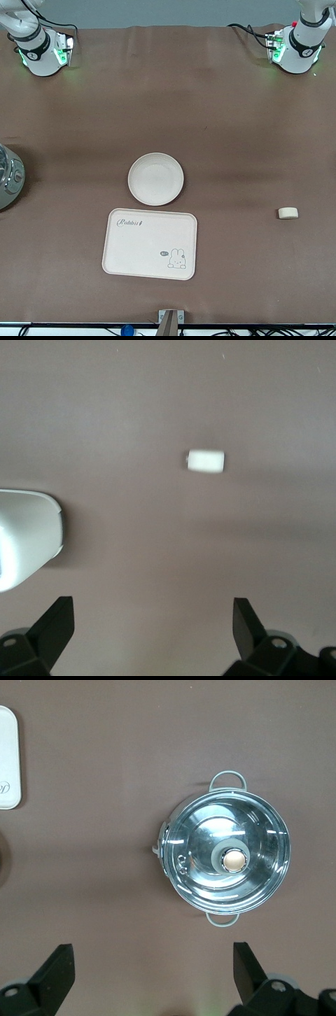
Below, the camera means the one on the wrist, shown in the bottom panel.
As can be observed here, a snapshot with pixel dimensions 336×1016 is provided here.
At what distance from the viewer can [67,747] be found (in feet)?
1.98

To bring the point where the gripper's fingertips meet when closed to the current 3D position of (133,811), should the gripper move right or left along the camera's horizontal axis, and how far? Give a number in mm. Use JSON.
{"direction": "left", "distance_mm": 69}

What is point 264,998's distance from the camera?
3.81 inches

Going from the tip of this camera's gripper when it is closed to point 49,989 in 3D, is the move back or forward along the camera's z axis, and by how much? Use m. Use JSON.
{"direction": "back", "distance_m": 0.045}

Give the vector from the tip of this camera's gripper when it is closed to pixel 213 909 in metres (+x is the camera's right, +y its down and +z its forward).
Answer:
(0.098, 0.059, 0.361)

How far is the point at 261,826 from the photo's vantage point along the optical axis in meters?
0.56

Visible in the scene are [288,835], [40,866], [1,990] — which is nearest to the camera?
[1,990]

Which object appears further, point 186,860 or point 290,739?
point 290,739

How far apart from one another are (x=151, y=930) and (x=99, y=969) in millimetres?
170

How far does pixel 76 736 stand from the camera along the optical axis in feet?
1.97

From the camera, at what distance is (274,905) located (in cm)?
66.3

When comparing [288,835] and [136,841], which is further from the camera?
[136,841]

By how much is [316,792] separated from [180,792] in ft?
1.03

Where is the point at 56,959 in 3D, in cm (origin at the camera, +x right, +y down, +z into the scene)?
(-5.3, 5.3, 12.8)

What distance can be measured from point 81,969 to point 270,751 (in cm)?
70.0

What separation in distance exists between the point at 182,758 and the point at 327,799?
1.150ft

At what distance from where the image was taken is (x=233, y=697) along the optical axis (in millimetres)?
588

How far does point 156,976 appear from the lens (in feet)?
2.27

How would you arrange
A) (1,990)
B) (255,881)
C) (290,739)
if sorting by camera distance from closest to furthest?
(1,990), (255,881), (290,739)

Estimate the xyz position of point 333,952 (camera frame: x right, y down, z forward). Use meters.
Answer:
(0.424, 0.267, 0.683)

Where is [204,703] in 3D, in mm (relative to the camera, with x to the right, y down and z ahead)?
(79, -317, 590)

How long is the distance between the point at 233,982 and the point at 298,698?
698 millimetres

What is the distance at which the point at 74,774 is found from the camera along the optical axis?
0.61m

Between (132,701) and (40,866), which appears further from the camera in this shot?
(40,866)

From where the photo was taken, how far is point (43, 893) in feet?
2.16

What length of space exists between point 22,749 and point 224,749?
1.483 feet

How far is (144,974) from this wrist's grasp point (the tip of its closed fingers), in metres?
0.59
